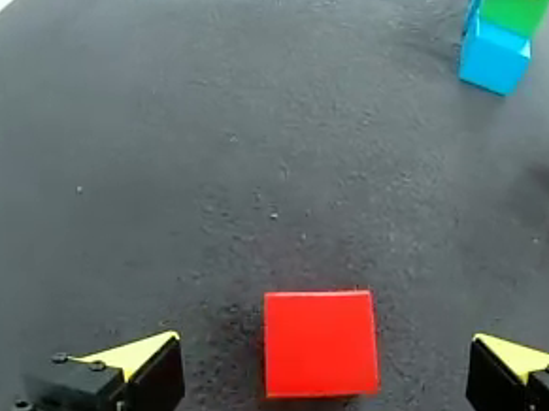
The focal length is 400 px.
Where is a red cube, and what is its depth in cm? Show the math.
Position in the image: (319, 338)
Edges: (264, 345), (374, 343)
Span in pixels = sqrt((374 - 264)^2 + (345 - 343)^2) = 110 px
Real span ≈ 3.0 cm
Distance from the camera = focal length * real span / span in pixels = 400 * 3.0 / 110 = 10.9 cm
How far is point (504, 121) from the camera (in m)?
0.186
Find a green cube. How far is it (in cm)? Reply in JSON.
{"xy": [508, 8], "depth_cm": 16.4}
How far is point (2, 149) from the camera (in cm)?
15.0
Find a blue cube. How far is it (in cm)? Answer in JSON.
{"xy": [497, 55], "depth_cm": 17.4}
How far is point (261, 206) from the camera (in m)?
0.152
